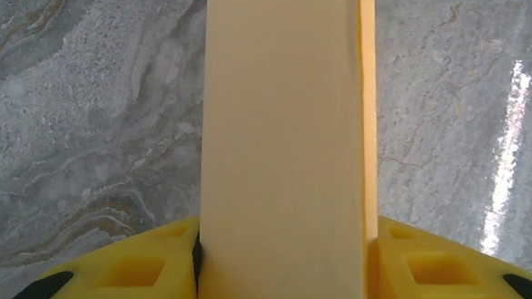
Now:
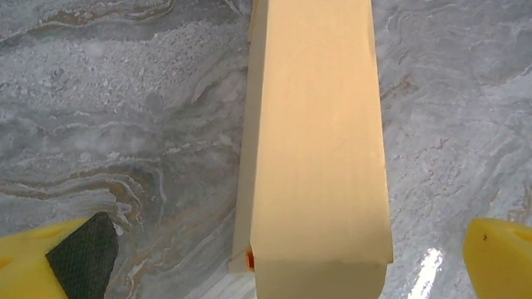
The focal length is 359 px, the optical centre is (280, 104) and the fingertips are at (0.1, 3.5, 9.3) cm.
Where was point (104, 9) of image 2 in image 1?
[1, 36]
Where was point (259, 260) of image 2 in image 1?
out of view
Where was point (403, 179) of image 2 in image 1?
[412, 84]
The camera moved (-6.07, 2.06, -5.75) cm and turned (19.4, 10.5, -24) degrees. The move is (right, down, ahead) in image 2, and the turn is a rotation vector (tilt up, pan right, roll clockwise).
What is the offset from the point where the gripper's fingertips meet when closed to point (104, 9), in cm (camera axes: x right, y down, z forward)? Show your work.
Same point in image 1: (1, 36)
Lens distortion: small
With the camera's turn undone = (1, 36) rotated by (-19.4, -10.5, 24) degrees = (-62, 21)
Shift in x = -62 - 104 = -166 px
Pixels from centre = -62 - 280 = -342 px
Depth = (focal length · move right - pixels from centre · move ahead) / shift = (359 · (-6.07) - (-342) · (-5.75)) / (-166) = (-2179.13 - 1966.5) / (-166) = -4145.63 / (-166) = 25.0 cm
Right of the camera ≈ -12.4 cm
Down from the camera ≈ -6.7 cm
From the fingertips = (right, down, depth) - fingertips = (-12.4, -6.7, 25.0) - (0.1, 3.5, 9.3) = (-12.5, -10.2, 15.7) cm
Between the fingers? no
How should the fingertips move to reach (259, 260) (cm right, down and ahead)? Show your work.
Same point in image 1: out of view, so can't triangulate
Depth ≈ 10.3 cm
Right of the camera = (x - centre x) · depth / focal length = (259 - 280) · 10.3 / 359 = -0.6 cm
Down from the camera = (y - centre y) · depth / focal length = (260 - 104) · 10.3 / 359 = 4.5 cm
From the fingertips = (right, down, depth) - fingertips = (-0.6, 4.5, 10.3) - (0.1, 3.5, 9.3) = (-0.7, 1.0, 1.0) cm
Between the fingers? maybe
